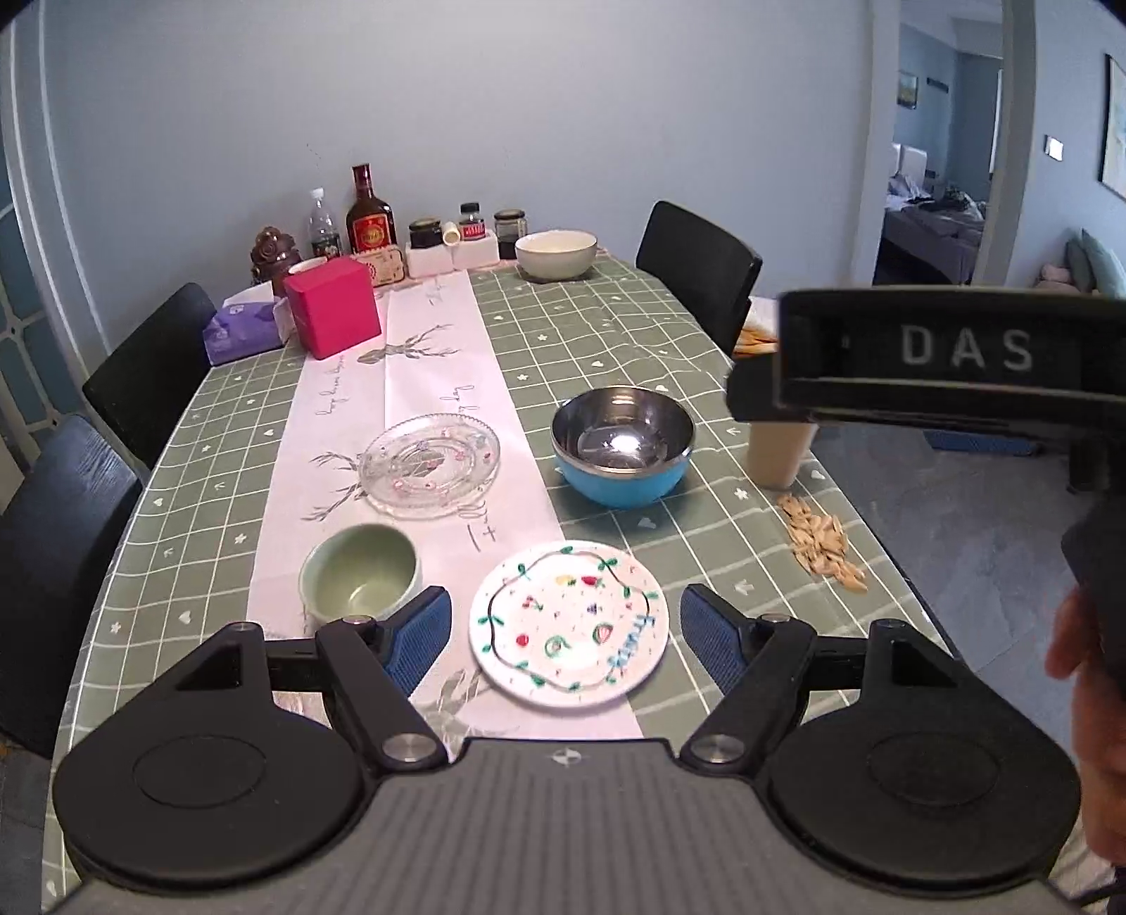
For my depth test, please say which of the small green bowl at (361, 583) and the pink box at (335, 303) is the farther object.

the pink box

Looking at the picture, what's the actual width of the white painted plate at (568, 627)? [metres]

roughly 0.145 metres

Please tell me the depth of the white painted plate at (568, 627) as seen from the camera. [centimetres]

roughly 37.4 centimetres

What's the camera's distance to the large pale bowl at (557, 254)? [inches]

roughly 32.6 inches

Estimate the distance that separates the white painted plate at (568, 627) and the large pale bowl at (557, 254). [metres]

roughly 0.657 metres

